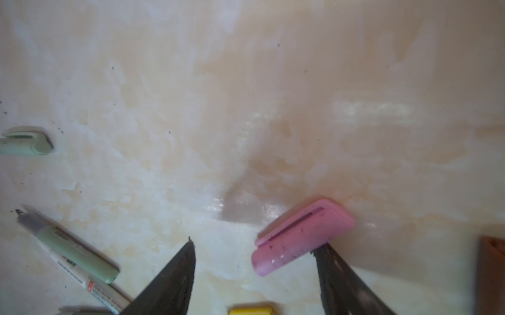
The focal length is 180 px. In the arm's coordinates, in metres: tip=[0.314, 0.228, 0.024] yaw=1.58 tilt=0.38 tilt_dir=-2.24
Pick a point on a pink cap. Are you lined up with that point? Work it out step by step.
Pink cap: pixel (302, 236)
Where the gripper would land: (259, 234)
Offset right in the picture ≈ 0.025 m
Offset up in the picture ≈ 0.010 m
Picture right, in the arm's axes = (cos(yaw), sin(yaw)) = (cos(1.58), sin(1.58)) = (-0.009, 1.000)
Picture up, in the arm's axes = (-sin(yaw), cos(yaw)) = (-1.000, -0.009)
Move = offset right × picture right + offset up × picture up = 0.025 × (-0.009, 1.000) + 0.010 × (-1.000, -0.009) = (-0.010, 0.025) m
New position = tip + move = (0.314, 0.228) + (-0.010, 0.025) = (0.304, 0.253) m
Length of the move = √((-0.010)² + 0.025²) = 0.027 m
Lined up (within 0.02 m)? 0.027 ≥ 0.02, so no
